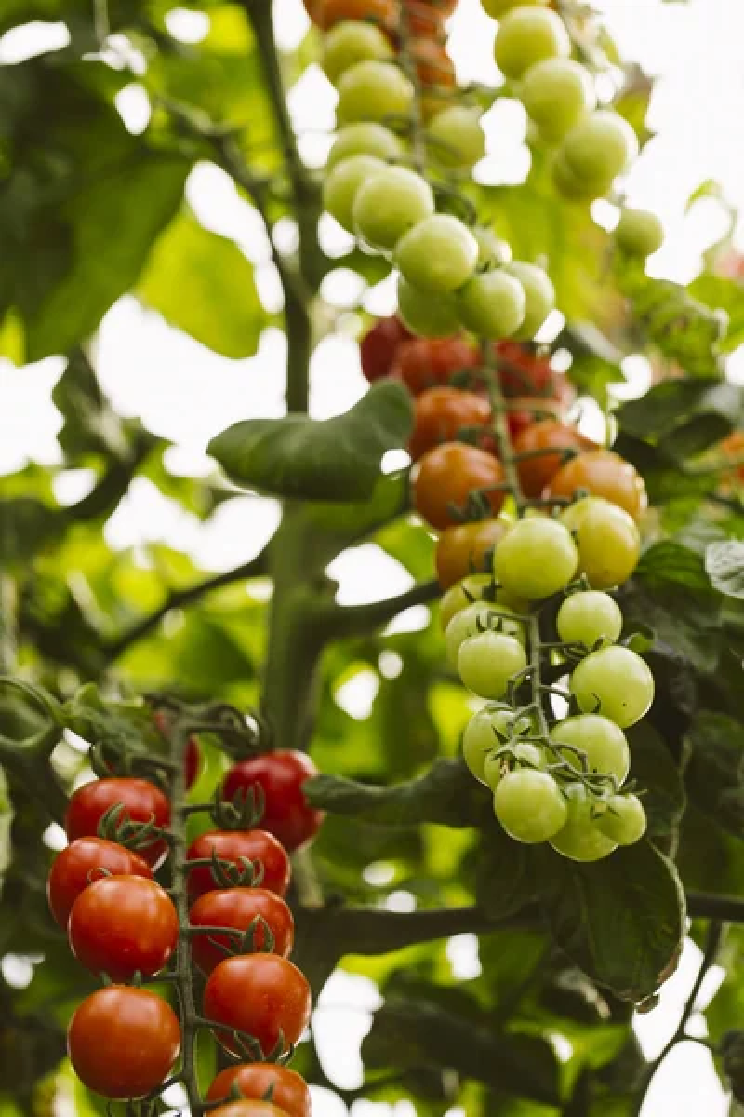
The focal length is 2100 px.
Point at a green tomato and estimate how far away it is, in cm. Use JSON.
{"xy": [603, 540], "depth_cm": 60.5}
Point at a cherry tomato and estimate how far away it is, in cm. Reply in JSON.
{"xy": [123, 1041], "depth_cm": 52.1}
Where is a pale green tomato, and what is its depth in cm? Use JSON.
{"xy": [614, 686], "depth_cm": 55.0}
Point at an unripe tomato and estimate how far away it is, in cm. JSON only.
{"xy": [454, 481], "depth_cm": 66.7}
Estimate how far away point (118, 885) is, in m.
0.551
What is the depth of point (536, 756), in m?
0.526
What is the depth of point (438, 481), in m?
0.670
